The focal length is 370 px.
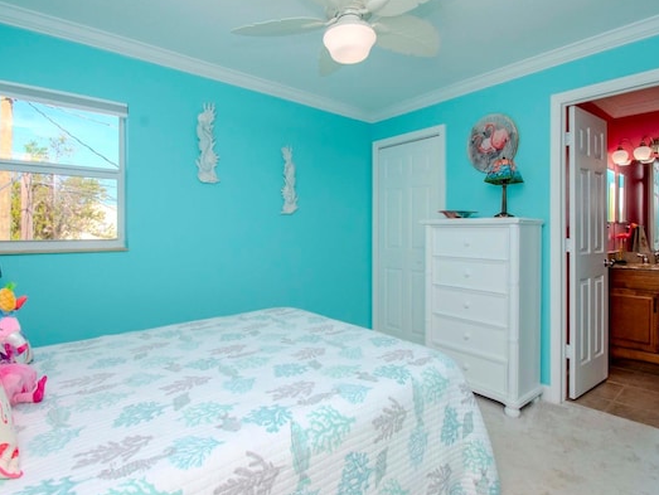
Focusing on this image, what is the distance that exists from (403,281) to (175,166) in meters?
2.32

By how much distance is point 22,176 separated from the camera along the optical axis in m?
2.18

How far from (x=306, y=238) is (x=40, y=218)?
6.43 feet

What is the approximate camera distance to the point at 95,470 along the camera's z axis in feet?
2.85

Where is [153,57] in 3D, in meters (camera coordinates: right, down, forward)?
(-1.21, -1.30, 2.47)

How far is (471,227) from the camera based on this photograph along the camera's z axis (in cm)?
265

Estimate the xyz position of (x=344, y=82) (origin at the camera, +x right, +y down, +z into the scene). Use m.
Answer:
(0.12, -1.38, 3.04)

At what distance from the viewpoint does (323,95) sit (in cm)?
336

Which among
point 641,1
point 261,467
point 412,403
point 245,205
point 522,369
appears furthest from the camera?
point 245,205

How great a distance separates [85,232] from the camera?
2367mm

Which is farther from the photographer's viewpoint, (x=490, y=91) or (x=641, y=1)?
(x=490, y=91)

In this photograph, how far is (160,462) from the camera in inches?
35.3

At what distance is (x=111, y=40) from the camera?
228 centimetres

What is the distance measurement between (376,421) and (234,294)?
1954 mm

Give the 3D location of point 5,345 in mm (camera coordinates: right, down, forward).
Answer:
(-1122, 337, 1292)

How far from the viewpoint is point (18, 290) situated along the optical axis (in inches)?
82.7

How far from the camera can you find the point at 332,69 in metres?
1.99

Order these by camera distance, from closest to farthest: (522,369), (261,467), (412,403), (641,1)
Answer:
1. (261,467)
2. (412,403)
3. (641,1)
4. (522,369)

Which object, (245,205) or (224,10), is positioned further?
(245,205)

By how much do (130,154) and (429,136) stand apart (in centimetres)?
247

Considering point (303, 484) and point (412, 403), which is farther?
point (412, 403)

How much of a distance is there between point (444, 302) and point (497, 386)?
63 cm

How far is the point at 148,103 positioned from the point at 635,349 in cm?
448
